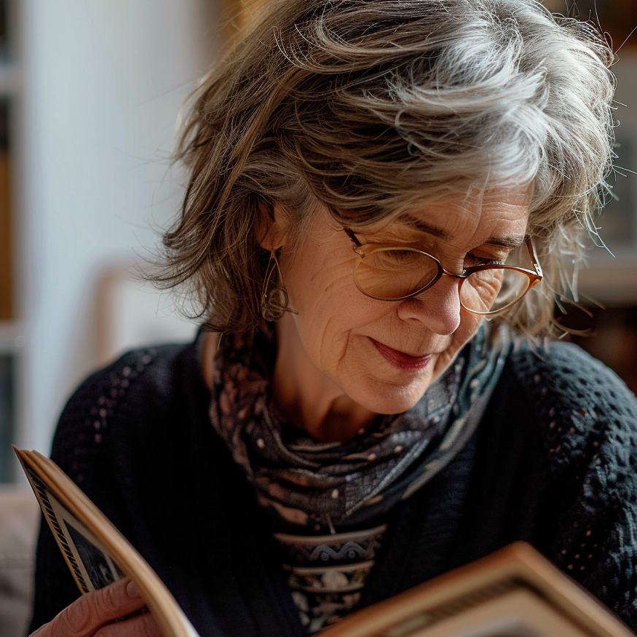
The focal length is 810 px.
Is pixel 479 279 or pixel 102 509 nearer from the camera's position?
pixel 479 279

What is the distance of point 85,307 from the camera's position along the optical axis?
2.56 metres

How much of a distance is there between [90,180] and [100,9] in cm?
53

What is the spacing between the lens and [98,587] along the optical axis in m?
0.76

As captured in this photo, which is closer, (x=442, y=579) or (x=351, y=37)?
(x=442, y=579)

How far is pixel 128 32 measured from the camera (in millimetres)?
2546

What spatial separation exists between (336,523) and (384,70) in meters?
0.54

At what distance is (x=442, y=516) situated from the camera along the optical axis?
1.00 m

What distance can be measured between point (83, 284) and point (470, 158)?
2.01m

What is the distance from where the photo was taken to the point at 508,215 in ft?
2.66

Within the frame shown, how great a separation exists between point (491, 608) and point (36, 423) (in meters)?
2.22

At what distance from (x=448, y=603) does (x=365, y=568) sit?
565mm

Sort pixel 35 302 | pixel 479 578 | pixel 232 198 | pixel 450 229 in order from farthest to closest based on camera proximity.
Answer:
pixel 35 302, pixel 232 198, pixel 450 229, pixel 479 578

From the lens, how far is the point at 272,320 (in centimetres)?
102

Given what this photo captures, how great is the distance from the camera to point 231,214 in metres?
0.95

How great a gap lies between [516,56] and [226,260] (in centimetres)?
40

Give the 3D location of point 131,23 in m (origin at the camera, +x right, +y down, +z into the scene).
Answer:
(-0.58, -0.92, 2.54)

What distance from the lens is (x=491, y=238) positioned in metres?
0.81

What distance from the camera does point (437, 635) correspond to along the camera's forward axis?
1.60ft

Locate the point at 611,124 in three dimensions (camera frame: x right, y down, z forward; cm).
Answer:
(35, -23, 95)

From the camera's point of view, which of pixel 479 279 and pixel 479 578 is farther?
pixel 479 279

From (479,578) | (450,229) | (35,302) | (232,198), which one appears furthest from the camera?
(35,302)

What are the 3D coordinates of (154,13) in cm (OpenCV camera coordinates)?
(-51, -95, 255)
